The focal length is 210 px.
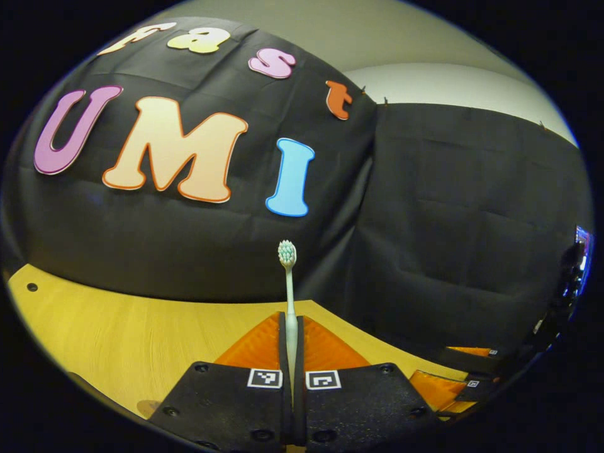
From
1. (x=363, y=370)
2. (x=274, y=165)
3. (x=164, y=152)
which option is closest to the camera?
(x=363, y=370)

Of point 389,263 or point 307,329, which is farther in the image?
point 389,263

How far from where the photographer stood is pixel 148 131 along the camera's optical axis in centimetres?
33.4

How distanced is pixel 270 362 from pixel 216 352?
350mm

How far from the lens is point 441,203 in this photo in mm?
652

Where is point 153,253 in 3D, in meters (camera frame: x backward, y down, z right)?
(-0.403, 0.077, -0.373)

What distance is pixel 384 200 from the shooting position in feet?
2.59

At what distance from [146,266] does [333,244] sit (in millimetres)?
661

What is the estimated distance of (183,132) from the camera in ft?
1.32

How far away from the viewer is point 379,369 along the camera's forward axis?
0.06m

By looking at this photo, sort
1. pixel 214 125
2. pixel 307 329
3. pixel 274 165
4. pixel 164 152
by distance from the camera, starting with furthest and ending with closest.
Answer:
1. pixel 274 165
2. pixel 214 125
3. pixel 164 152
4. pixel 307 329

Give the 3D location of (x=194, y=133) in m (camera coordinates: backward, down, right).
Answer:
(-0.421, -0.279, -0.280)

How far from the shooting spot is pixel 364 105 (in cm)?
82.5

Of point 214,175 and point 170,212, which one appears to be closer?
point 170,212

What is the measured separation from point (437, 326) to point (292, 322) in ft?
2.62

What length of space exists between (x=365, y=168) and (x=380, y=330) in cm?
81.4

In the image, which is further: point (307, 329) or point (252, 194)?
point (252, 194)

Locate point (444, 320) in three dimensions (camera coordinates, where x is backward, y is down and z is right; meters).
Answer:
(-0.554, 0.409, 0.562)

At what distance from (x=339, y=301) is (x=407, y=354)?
501mm

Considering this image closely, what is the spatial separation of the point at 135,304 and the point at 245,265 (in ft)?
1.17

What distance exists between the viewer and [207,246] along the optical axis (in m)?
0.50

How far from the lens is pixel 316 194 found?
0.69 meters

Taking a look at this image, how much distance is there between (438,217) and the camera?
0.66 meters
